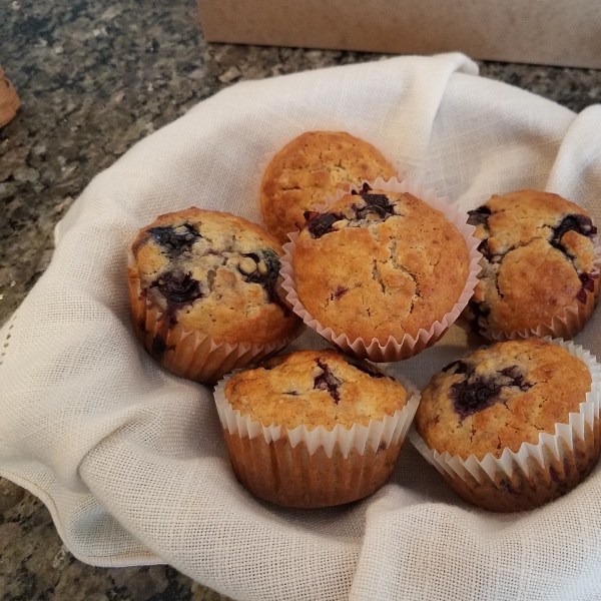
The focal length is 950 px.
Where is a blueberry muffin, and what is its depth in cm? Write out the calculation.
Location: (314, 428)
Opposite edges: (223, 428), (408, 426)
Span in pixels = sqrt((408 - 223)^2 + (428 - 426)^2) = 185 px
Real span: about 6.5 cm
Distance = focal length * real span / span in pixels = 950 * 6.5 / 185 = 33.4 cm
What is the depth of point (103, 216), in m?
0.370
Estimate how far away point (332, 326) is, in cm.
35.1
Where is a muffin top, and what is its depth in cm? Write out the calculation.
Location: (316, 392)
Opposite edges: (225, 390), (406, 392)
Span in pixels = sqrt((406 - 225)^2 + (392 - 390)^2) = 181 px
Real span: about 6.4 cm
Distance = focal length * real span / span in pixels = 950 * 6.4 / 181 = 33.6 cm
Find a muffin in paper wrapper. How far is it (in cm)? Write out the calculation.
Location: (313, 454)
Opposite edges: (230, 456), (399, 452)
Span in pixels = sqrt((399 - 230)^2 + (456 - 452)^2) = 169 px
Real span: about 6.0 cm
Distance = focal length * real span / span in pixels = 950 * 6.0 / 169 = 33.7 cm
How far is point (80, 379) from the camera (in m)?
0.327
